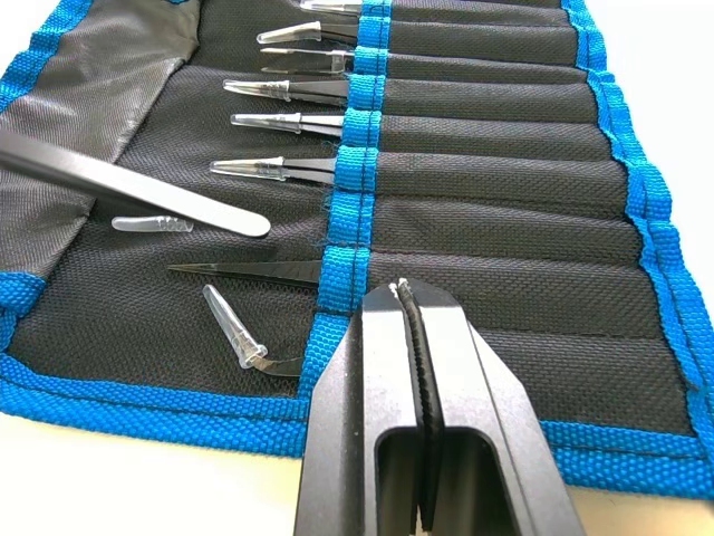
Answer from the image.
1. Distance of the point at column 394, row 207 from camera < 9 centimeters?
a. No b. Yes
a
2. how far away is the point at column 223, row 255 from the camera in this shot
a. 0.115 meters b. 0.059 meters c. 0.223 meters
a
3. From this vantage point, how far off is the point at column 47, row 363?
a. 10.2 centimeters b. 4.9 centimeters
a
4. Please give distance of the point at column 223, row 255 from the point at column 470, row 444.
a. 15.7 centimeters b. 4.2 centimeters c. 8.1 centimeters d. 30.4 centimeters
c
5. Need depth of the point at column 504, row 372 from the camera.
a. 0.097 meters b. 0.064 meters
b
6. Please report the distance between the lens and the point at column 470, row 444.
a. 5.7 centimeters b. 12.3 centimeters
a
